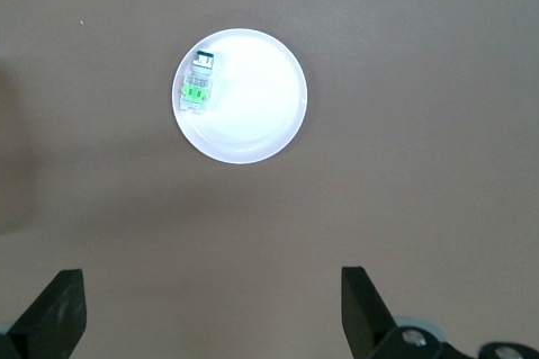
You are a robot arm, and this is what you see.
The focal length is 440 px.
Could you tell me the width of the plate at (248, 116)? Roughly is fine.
~18 cm
